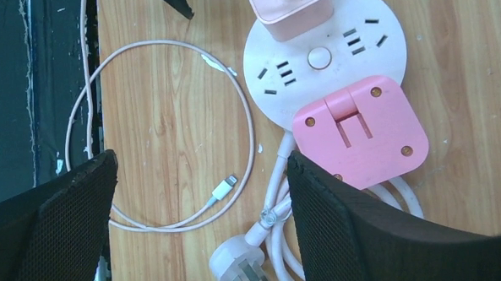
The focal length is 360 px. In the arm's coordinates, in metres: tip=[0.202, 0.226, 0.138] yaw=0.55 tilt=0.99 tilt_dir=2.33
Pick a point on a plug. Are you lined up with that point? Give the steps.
Plug: at (237, 257)
Where the gripper would land, going straight down: (260, 153)
Gap right in the image ≈ -0.009 m
Gap up in the image ≈ -0.067 m
Image right, in the arm's axes = (cos(yaw), sin(yaw)) = (cos(0.55), sin(0.55)) = (0.853, 0.523)
Image up, in the arm's axes = (-sin(yaw), cos(yaw)) = (-0.523, 0.853)
Move = gap right × image right + gap up × image up = -0.009 × (0.853, 0.523) + (-0.067) × (-0.523, 0.853) = (0.027, -0.062) m
Goal = tip + move = (0.202, 0.226) + (0.027, -0.062) = (0.229, 0.164) m
Length of the move = √(0.027² + (-0.062)²) = 0.068 m
Lined up (within 0.02 m)? 0.068 ≥ 0.02, so no
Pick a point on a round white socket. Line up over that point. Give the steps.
Round white socket: at (302, 67)
Where the gripper would land, going straight down: (260, 153)
Gap right in the image ≈ 0.033 m
Gap up in the image ≈ 0.055 m
Image right, in the arm's axes = (cos(yaw), sin(yaw)) = (cos(0.55), sin(0.55)) = (0.853, 0.523)
Image up, in the arm's axes = (-sin(yaw), cos(yaw)) = (-0.523, 0.853)
Move = gap right × image right + gap up × image up = 0.033 × (0.853, 0.523) + 0.055 × (-0.523, 0.853) = (-0.001, 0.064) m
Goal = tip + move = (0.202, 0.226) + (-0.001, 0.064) = (0.201, 0.290) m
Length of the move = √((-0.001)² + 0.064²) = 0.064 m
Already lined up (within 0.02 m)? 0.064 ≥ 0.02, so no
